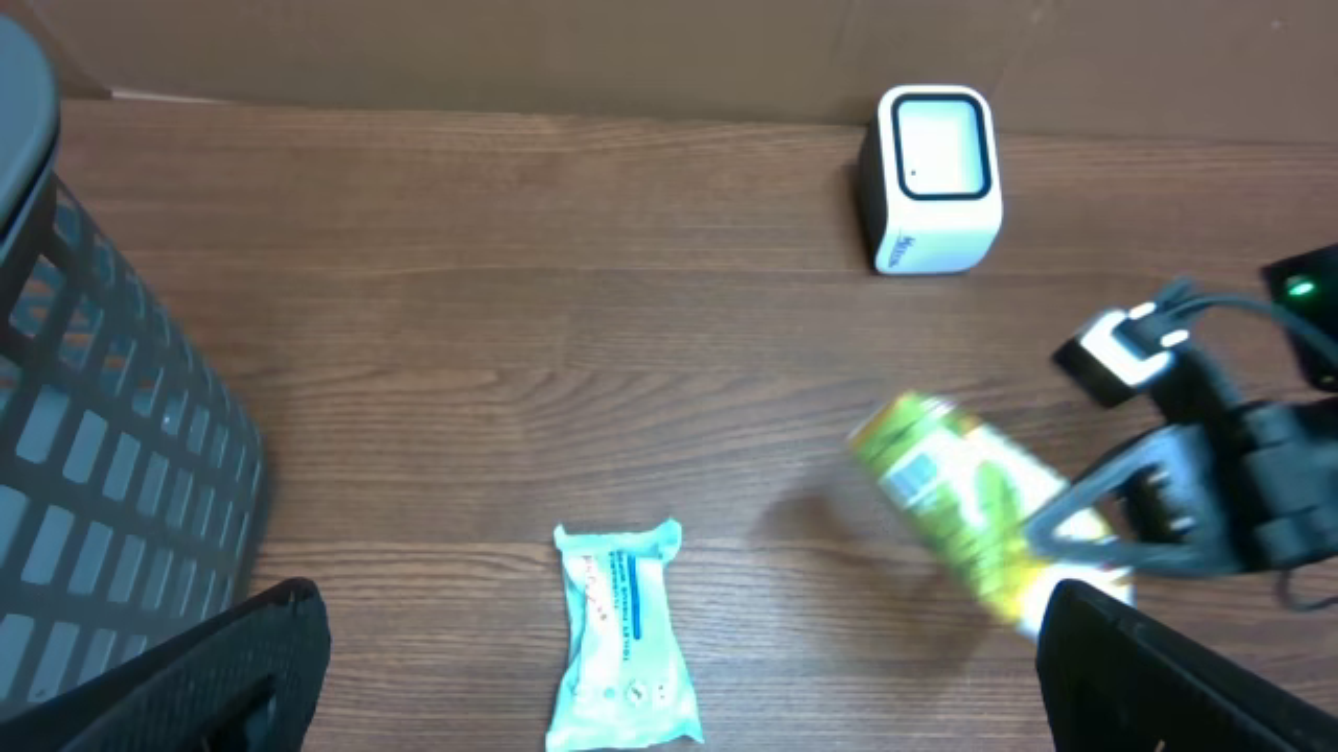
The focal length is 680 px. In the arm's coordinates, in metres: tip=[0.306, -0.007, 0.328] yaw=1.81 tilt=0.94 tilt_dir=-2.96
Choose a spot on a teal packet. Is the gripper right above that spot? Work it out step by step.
Teal packet: pixel (624, 709)
Going straight down, the gripper lands at: (624, 700)
Error right in the picture ≈ 0.000 m
Error up in the picture ≈ -0.004 m
Picture right, in the arm's axes = (cos(yaw), sin(yaw)) = (cos(1.81), sin(1.81)) = (-0.237, 0.972)
Picture up, in the arm's axes = (-sin(yaw), cos(yaw)) = (-0.972, -0.237)
Move = error right * picture right + error up * picture up = 0.000 * (-0.237, 0.972) + (-0.004) * (-0.972, -0.237) = (0.004, 0.001) m
Target = tip + move = (0.306, -0.007) + (0.004, 0.001) = (0.310, -0.006) m
Distance to move = sqrt(0.004^2 + 0.001^2) = 0.004 m
Lined up (within 0.02 m)? 0.004 < 0.02, so yes
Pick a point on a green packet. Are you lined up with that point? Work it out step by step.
Green packet: pixel (969, 483)
Going straight down, the gripper lands at: (624, 700)
Error right in the picture ≈ 0.149 m
Error up in the picture ≈ 0.085 m
Picture right, in the arm's axes = (cos(yaw), sin(yaw)) = (cos(1.81), sin(1.81)) = (-0.237, 0.972)
Picture up, in the arm's axes = (-sin(yaw), cos(yaw)) = (-0.972, -0.237)
Move = error right * picture right + error up * picture up = 0.149 * (-0.237, 0.972) + 0.085 * (-0.972, -0.237) = (-0.118, 0.125) m
Target = tip + move = (0.306, -0.007) + (-0.118, 0.125) = (0.188, 0.118) m
Distance to move = sqrt((-0.118)^2 + 0.125^2) = 0.172 m
Lined up (within 0.02 m)? 0.172 >= 0.02, so no
